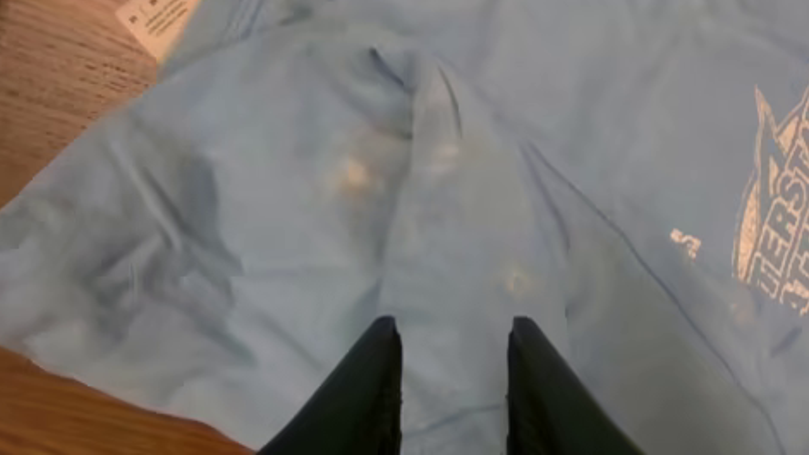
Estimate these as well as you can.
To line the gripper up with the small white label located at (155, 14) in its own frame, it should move 4.0 inches left and 1.2 inches up.
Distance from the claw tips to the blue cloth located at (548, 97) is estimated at 5.0 inches.
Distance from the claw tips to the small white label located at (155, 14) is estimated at 6.2 inches.
